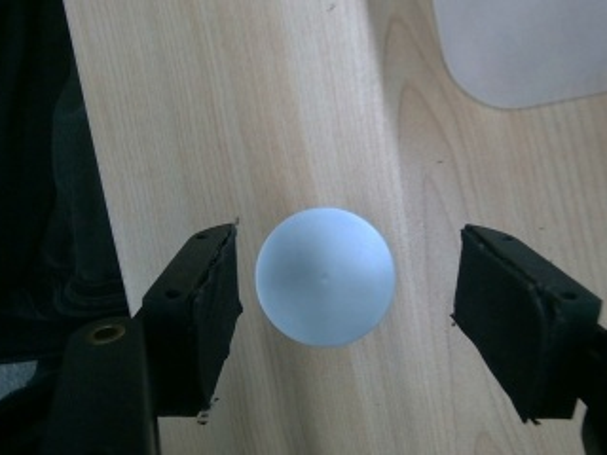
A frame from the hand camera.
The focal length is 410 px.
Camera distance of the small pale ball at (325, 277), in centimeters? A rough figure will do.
12 cm.
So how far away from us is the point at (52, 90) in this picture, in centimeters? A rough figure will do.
25 cm.
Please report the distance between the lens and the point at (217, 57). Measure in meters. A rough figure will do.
0.17 m.
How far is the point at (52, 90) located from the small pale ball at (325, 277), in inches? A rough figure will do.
9 in.
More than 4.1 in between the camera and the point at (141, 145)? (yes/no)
Yes.
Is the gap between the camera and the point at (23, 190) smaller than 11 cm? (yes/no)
No.
